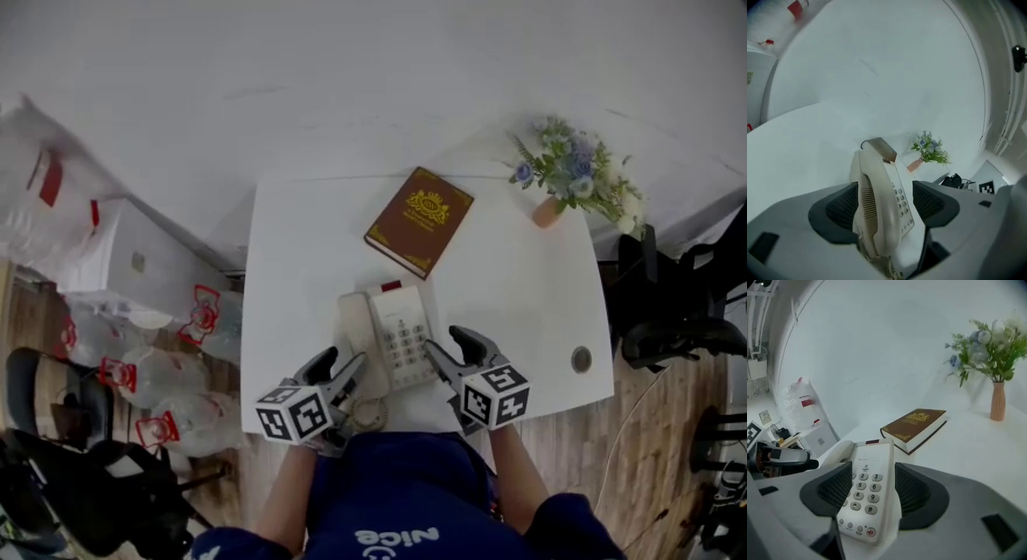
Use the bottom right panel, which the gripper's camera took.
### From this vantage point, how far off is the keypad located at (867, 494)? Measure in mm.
126

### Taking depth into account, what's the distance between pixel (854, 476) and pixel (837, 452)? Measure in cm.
7.7

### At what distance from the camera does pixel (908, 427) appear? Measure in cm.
30.1

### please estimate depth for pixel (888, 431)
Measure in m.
0.317

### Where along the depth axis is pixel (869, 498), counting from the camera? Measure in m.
0.119

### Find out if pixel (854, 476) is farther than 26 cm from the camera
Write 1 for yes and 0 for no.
0

